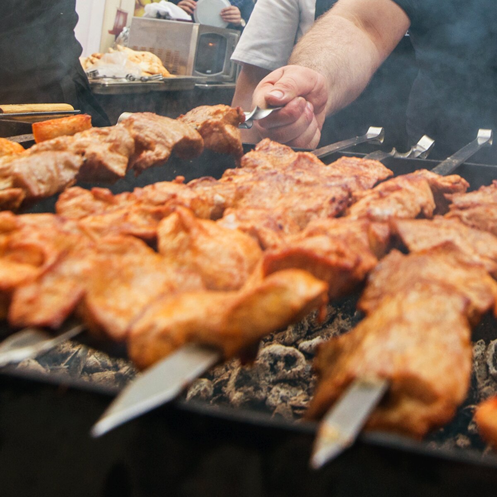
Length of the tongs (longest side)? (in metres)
0.31
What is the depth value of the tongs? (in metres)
2.82
